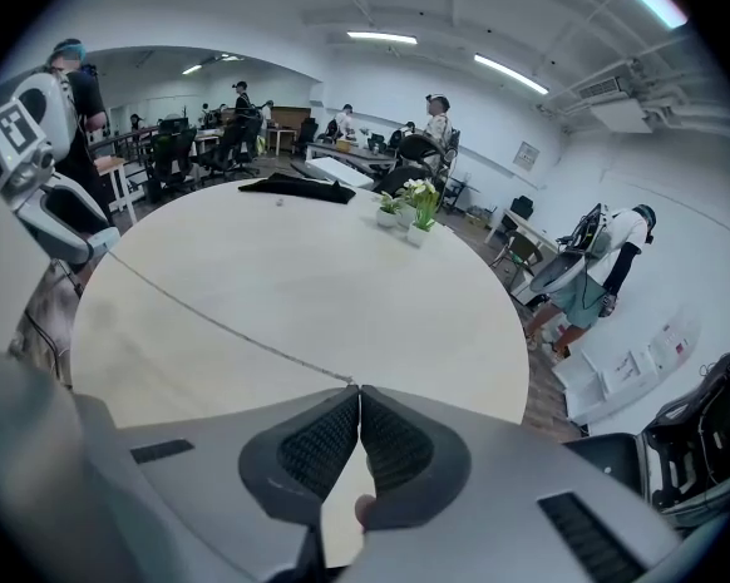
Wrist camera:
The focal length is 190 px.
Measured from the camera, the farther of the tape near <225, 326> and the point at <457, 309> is the point at <457, 309>.
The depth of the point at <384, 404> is 8.5 centimetres.
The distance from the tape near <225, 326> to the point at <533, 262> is 287.4 centimetres.
